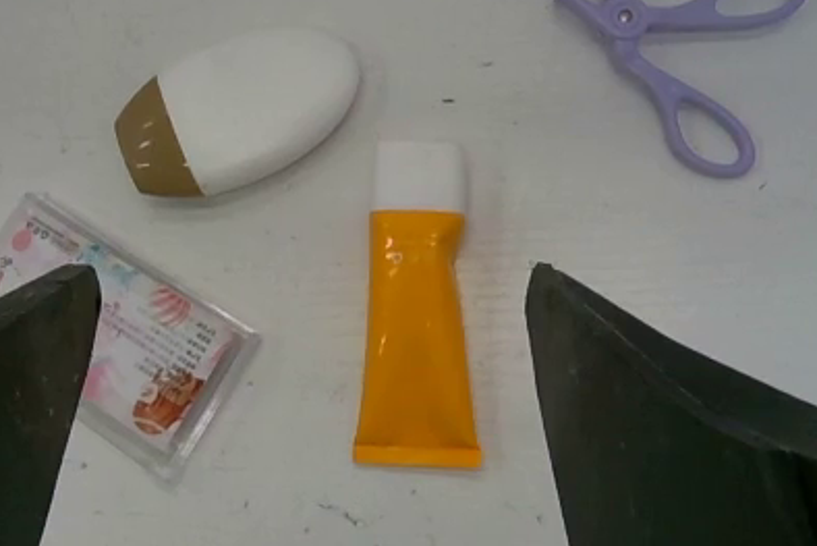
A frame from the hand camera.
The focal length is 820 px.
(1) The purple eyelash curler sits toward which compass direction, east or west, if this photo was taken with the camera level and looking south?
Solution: West.
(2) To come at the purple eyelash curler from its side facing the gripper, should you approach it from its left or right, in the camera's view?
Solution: Left.
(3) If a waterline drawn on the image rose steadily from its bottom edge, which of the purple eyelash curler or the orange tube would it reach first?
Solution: The orange tube.
